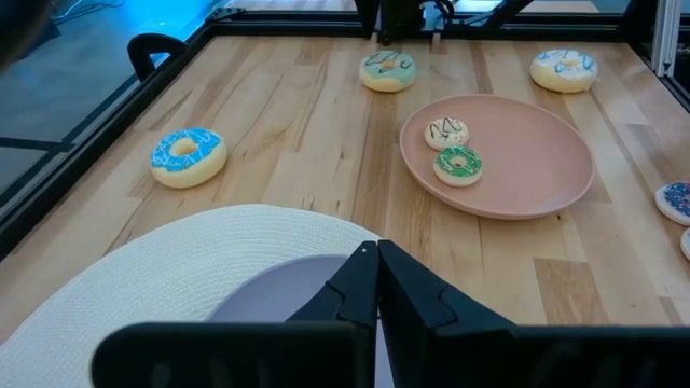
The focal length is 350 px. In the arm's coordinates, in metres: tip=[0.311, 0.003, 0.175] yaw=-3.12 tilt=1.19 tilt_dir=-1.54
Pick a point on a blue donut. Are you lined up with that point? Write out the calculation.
Blue donut: at (176, 163)
Spot straight below the gripper: below the picture
Offset right in the picture ≈ -0.198 m
Offset up in the picture ≈ 0.230 m
Picture right, in the arm's axes = (cos(yaw), sin(yaw)) = (cos(-3.12), sin(-3.12)) = (-1.000, -0.022)
Picture up, in the arm's axes = (-sin(yaw), cos(yaw)) = (0.022, -1.000)
Move = offset right × picture right + offset up × picture up = -0.198 × (-1.000, -0.022) + 0.230 × (0.022, -1.000) = (0.203, -0.226) m
Target = tip + move = (0.311, 0.003) + (0.203, -0.226) = (0.514, -0.223) m
Distance to move = √(0.203² + (-0.226)²) = 0.304 m
Lined up (within 0.02 m)? 0.304 ≥ 0.02, so no
